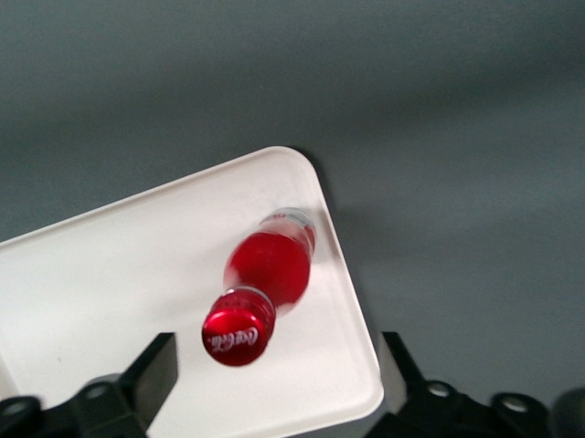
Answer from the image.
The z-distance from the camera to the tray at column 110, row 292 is 33.3 centimeters.
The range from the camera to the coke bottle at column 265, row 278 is 17.5 centimeters.
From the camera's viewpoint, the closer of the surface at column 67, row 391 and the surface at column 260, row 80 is the surface at column 260, row 80.
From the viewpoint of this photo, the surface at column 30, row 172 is 31.9 centimeters away.
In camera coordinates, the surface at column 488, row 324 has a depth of 32.0 centimeters.
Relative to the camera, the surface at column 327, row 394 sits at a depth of 33.7 centimeters.
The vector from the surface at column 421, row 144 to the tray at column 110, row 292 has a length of 31.5 centimeters.
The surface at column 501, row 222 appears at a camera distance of 30.4 centimeters.
